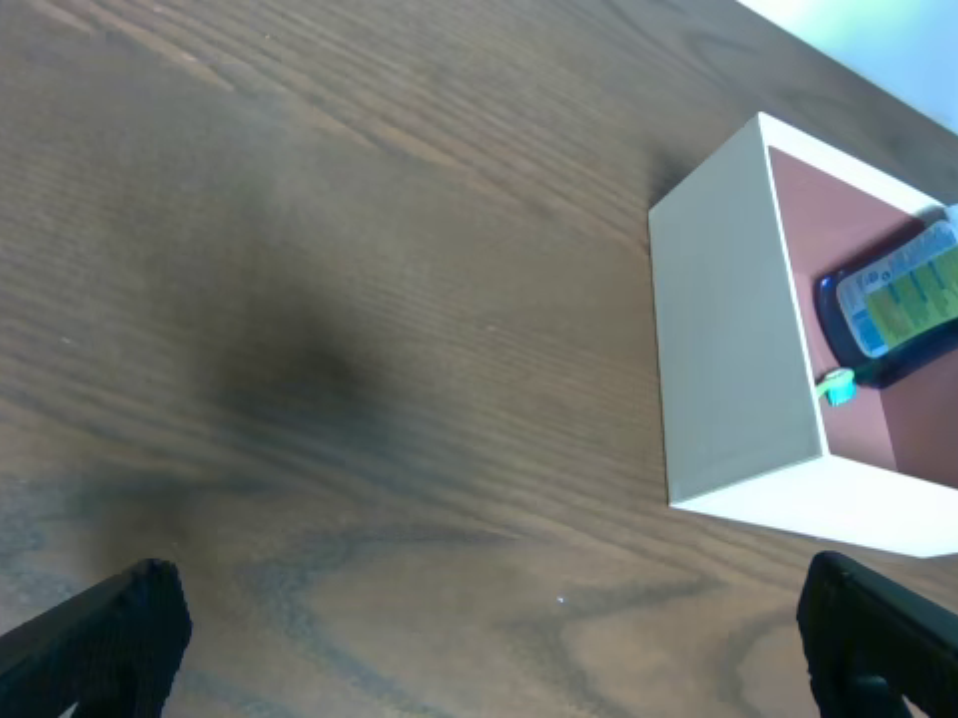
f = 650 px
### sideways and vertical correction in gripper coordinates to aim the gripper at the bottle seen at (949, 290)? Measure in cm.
The alignment correction needed for the bottle seen at (949, 290) in the tool frame is 26.3 cm to the right and 5.1 cm down.

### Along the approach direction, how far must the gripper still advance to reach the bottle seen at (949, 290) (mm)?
The fingertips would come level with the bottle seen at (949, 290) after a forward move of 269 mm.

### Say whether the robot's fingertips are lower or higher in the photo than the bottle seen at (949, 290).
In the photo, the robot's fingertips appear lower than the bottle seen at (949, 290).

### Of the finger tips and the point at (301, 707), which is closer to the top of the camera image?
The finger tips are closer to the top edge than the point at (301, 707).

